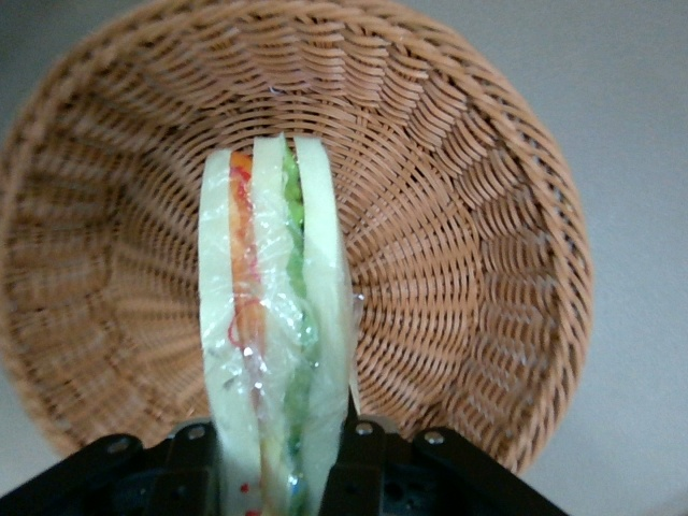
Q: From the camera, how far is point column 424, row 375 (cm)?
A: The camera is 24.7 cm from point column 424, row 375.
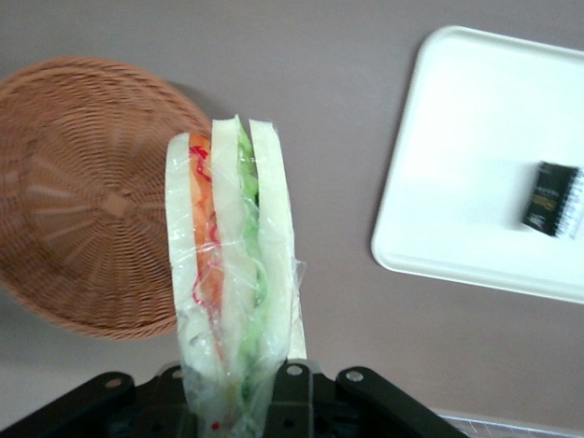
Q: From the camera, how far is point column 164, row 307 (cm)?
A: The camera is 41.5 cm from point column 164, row 307.
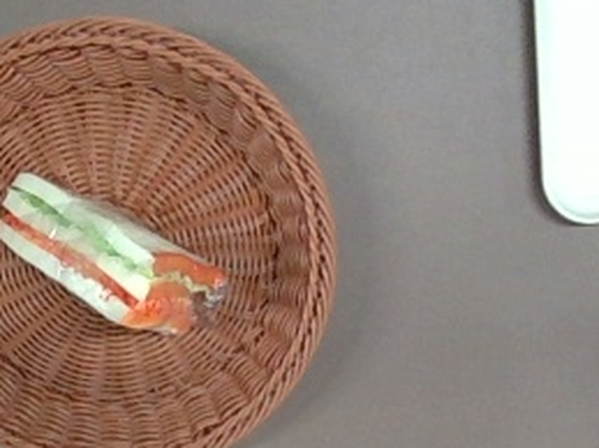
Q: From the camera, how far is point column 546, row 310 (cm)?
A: The camera is 64.7 cm from point column 546, row 310.
